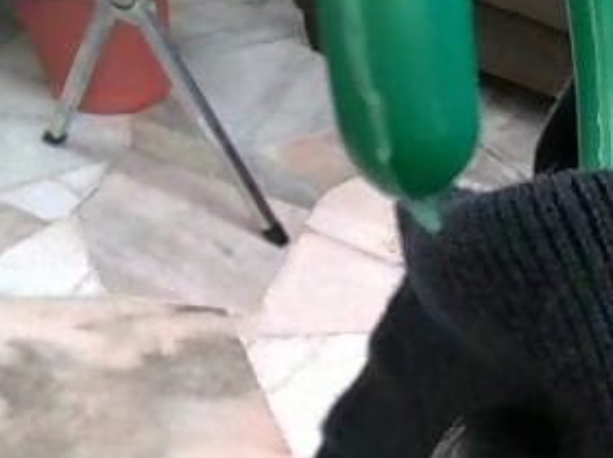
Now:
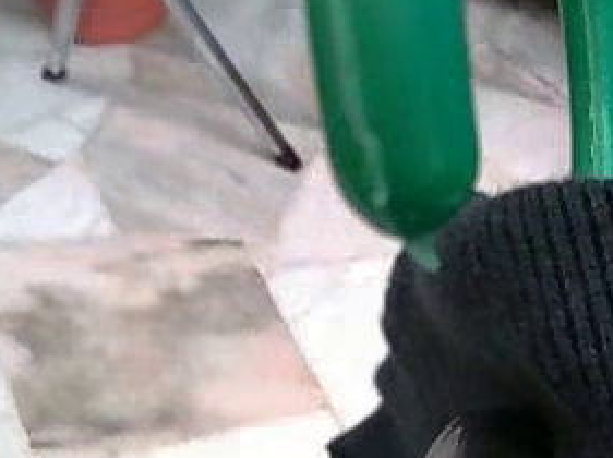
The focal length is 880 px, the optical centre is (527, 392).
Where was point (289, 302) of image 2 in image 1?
[268, 372]
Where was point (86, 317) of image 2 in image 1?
[66, 373]
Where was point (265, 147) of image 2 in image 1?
[254, 221]
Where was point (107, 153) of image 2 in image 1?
[101, 217]
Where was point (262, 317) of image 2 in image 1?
[241, 385]
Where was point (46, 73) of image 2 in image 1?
[48, 137]
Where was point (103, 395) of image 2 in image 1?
[77, 451]
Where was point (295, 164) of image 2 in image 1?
[282, 240]
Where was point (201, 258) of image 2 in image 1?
[185, 323]
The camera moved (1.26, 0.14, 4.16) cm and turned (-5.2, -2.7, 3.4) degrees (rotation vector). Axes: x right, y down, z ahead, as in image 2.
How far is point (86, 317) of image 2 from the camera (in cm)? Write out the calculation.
In image 1: (66, 373)
Lens distortion: small
Corrected for the turn = (66, 373) rotated by (5.2, 2.7, -3.4) degrees = (113, 320)
Disparity in x = 113 − 86 = 27 px
Pixels from centre = 113 − 527 = -414 px
Depth = (focal length × move right − pixels from centre × move ahead) / disparity = (880 × 1.26 − (-414) × 4.16) / 27 = (1108.8 − (-1722.24)) / 27 = 2831.04 / 27 = 104.9 cm
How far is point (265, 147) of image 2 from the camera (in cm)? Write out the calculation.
In image 1: (254, 221)
Lens distortion: small
Corrected for the turn = (254, 221) rotated by (5.2, 2.7, -3.4) degrees = (282, 155)
Disparity in x = 282 − 265 = 17 px
Pixels from centre = 282 − 527 = -245 px
Depth = (focal length × move right − pixels from centre × move ahead) / disparity = (880 × 1.26 − (-245) × 4.16) / 17 = (1108.8 − (-1019.2)) / 17 = 2128 / 17 = 125.2 cm
